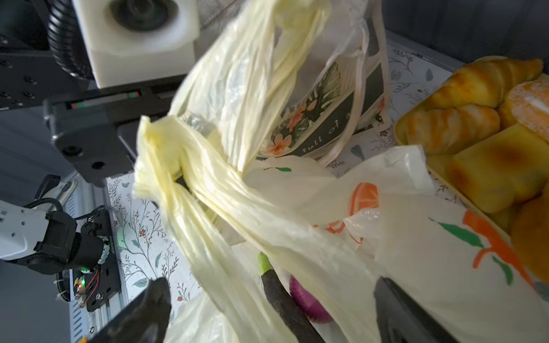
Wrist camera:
Query: How do pixel <215, 60> and the canvas tote @ <316, 114> compare, which is closer to the camera?
1: the canvas tote @ <316, 114> 2: pixel <215, 60>
Result: 2
Query: From the camera, how far is pixel <269, 121>?
1: 9.8 centimetres 2: 3.3 centimetres 3: 17.0 centimetres 4: 5.7 centimetres
Result: 1
Query: Say the depth of pixel <145, 142>.
1: 9.2 centimetres 2: 6.0 centimetres
Result: 1
